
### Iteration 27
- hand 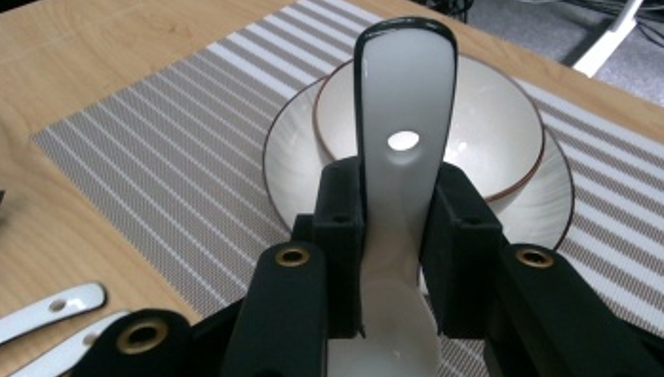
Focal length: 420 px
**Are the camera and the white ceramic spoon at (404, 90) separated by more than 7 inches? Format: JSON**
{"value": false}

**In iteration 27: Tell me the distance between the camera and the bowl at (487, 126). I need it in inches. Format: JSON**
{"value_in": 9.0}

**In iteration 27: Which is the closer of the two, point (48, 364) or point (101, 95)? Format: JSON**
{"value": "point (48, 364)"}


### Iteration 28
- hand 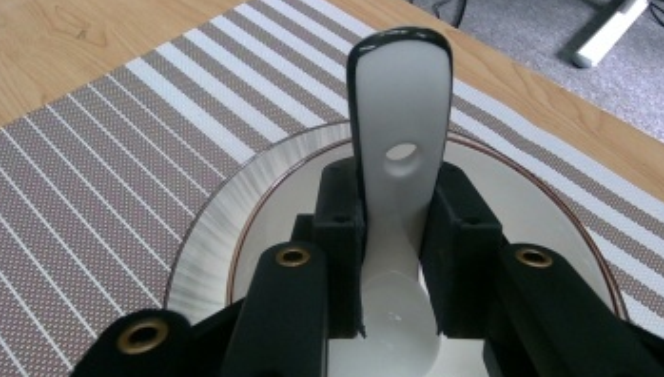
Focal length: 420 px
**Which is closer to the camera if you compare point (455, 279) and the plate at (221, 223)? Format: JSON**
{"value": "point (455, 279)"}

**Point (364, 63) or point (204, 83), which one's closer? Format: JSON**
{"value": "point (364, 63)"}

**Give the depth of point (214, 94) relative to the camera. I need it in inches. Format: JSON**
{"value_in": 10.2}

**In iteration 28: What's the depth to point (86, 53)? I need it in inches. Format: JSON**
{"value_in": 10.7}


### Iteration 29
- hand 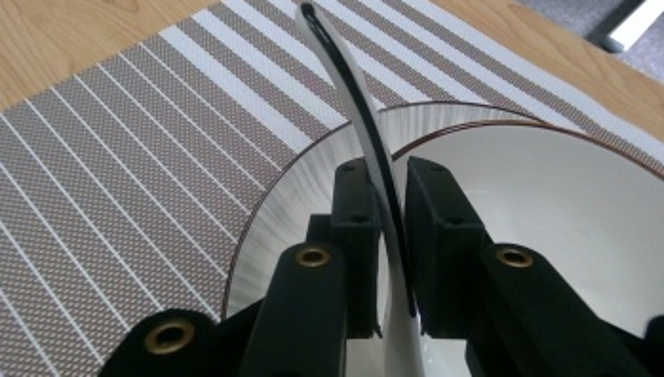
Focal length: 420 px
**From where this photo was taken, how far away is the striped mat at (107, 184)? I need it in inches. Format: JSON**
{"value_in": 7.5}

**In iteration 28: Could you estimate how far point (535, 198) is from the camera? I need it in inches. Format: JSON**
{"value_in": 5.5}


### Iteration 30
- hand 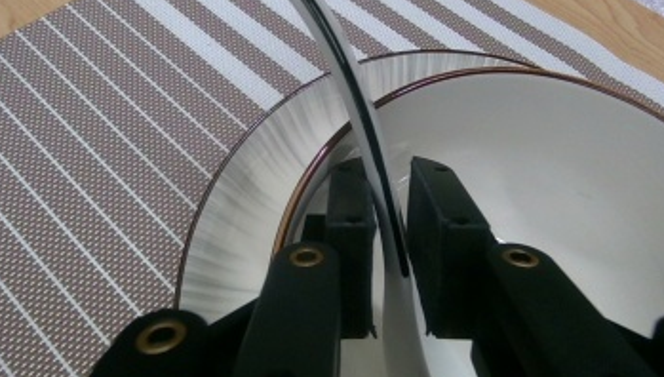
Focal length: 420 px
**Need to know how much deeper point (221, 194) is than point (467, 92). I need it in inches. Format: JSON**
{"value_in": 1.7}

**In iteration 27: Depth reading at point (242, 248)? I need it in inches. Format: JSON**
{"value_in": 9.5}

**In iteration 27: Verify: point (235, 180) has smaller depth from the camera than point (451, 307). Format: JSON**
{"value": false}

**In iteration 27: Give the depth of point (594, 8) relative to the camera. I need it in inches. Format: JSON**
{"value_in": 63.6}

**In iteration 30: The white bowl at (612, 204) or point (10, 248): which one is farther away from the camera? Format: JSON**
{"value": "point (10, 248)"}

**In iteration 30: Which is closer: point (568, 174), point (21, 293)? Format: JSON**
{"value": "point (568, 174)"}

